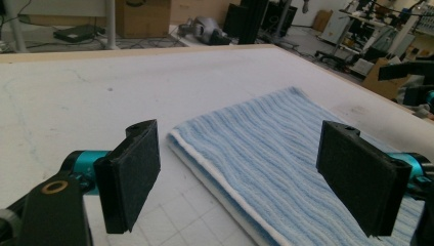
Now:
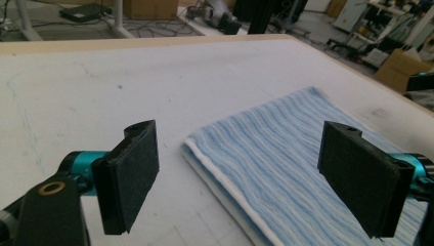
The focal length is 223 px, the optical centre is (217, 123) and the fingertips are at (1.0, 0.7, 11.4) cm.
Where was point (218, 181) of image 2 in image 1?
[200, 165]
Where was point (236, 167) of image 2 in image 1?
[218, 153]
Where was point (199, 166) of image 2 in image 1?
[182, 153]
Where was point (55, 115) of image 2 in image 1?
[49, 113]
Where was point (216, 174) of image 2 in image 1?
[198, 159]
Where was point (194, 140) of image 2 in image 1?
[178, 131]
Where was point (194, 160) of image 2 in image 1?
[179, 148]
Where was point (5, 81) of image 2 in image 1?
[2, 85]
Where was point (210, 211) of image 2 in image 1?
[192, 191]
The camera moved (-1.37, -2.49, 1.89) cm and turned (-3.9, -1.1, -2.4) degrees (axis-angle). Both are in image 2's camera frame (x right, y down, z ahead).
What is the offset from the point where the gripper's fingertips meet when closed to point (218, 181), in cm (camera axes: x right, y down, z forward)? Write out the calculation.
In image 1: (200, 165)
Lens distortion: small
Without the rotation = (200, 165) rotated by (3.9, 1.1, 2.4) degrees = (203, 149)
Disparity in y = 149 − 181 = -32 px
Pixels from centre = 149 − 123 = 26 px
Depth = (focal length × move down − pixels from centre × move ahead) ÷ disparity = (223 × (-2.49) − 26 × 1.89) ÷ (-32) = (-555.27 − 49.14) ÷ (-32) = -604.41 ÷ (-32) = 18.9 cm
Right of the camera = (x − centre x) × depth ÷ focal length = (218 − 217) × 18.9 ÷ 223 = 0.1 cm
Down from the camera = (y − centre y) × depth ÷ focal length = (181 − 123) × 18.9 ÷ 223 = 4.9 cm
Offset = (right, down, depth) − fingertips = (0.1, 4.9, 18.9) − (1.0, 0.7, 11.4) = (-0.9, 4.2, 7.5) cm
Between the fingers? no
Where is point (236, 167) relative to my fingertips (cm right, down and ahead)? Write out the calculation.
In image 1: (218, 153)
Lens distortion: small
Without the rotation = (218, 153) rotated by (3.9, 1.1, 2.4) degrees = (221, 138)
Disparity in y = 138 − 167 = -29 px
Pixels from centre = 138 − 123 = 15 px
Depth = (focal length × move down − pixels from centre × move ahead) ÷ disparity = (223 × (-2.49) − 15 × 1.89) ÷ (-29) = (-555.27 − 28.35) ÷ (-29) = -583.62 ÷ (-29) = 20.1 cm
Right of the camera = (x − centre x) × depth ÷ focal length = (236 − 217) × 20.1 ÷ 223 = 1.7 cm
Down from the camera = (y − centre y) × depth ÷ focal length = (167 − 123) × 20.1 ÷ 223 = 4.0 cm
Offset = (right, down, depth) − fingertips = (1.7, 4.0, 20.1) − (1.0, 0.7, 11.4) = (0.7, 3.3, 8.7) cm
Between the fingers? no
